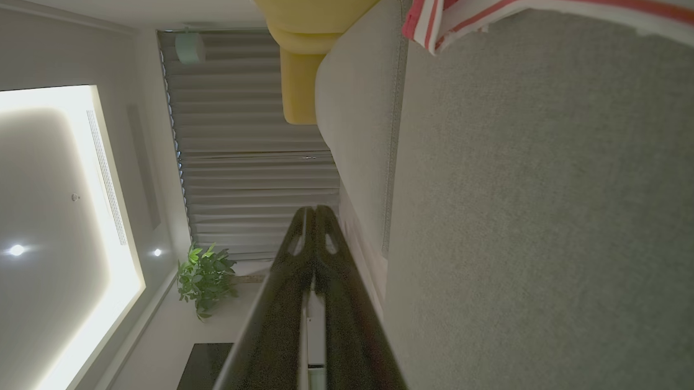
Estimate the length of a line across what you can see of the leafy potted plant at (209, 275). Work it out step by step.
Physical span ≈ 70.2 cm
Endpoints: (180, 297), (230, 260)
Span in the image = √((230 - 180)² + (297 - 260)²) = 62 px
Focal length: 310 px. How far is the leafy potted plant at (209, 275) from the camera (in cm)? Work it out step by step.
Distance from the camera = focal length × physical span / span in the image = 310 × 70.2 / 62 = 351.0 cm
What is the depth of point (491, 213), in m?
0.190
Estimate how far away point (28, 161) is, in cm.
223.2
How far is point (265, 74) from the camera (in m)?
3.490
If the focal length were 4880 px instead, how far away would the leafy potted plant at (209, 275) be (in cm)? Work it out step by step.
Distance from the camera = focal length × physical span / span in the image = 4880 × 70.2 / 62 = 5525.4 cm
